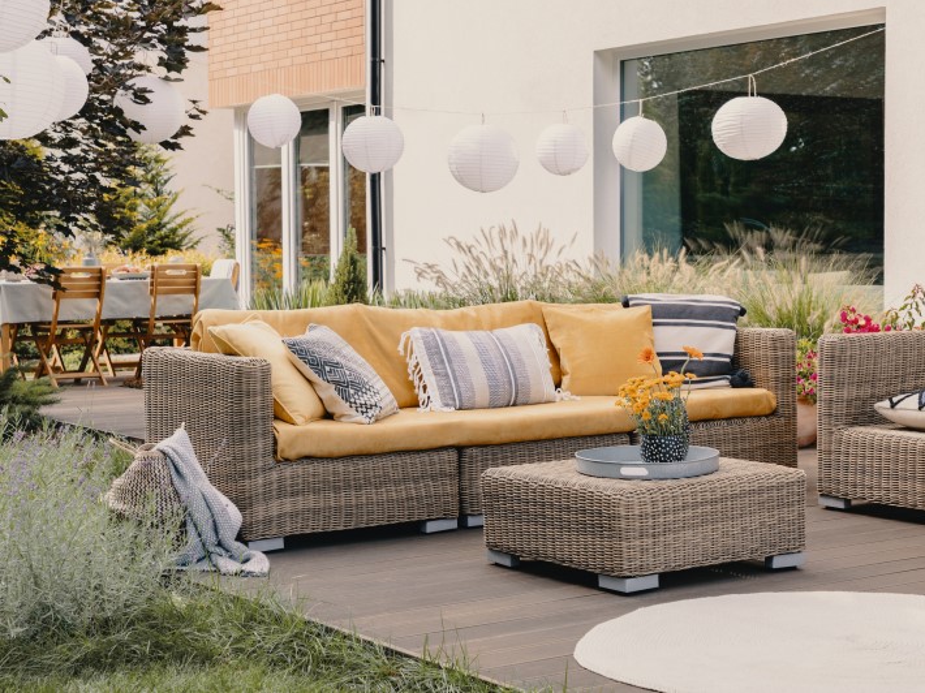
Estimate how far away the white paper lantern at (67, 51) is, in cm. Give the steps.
Opposite edges: (42, 40), (91, 72)
Real span ≈ 28.4 cm
Span in the image = √((91 - 42)² + (72 - 40)²) = 59 px
Focal length ≈ 1430 px
Depth = focal length · real span / span in the image = 1430 · 28.4 / 59 = 688.3 cm
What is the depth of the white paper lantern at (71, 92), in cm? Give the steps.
Opposite edges: (67, 56), (68, 119)
Real span ≈ 27.6 cm
Span in the image = √((68 - 67)² + (119 - 56)²) = 63 px
Depth = focal length · real span / span in the image = 1430 · 27.6 / 63 = 626.5 cm
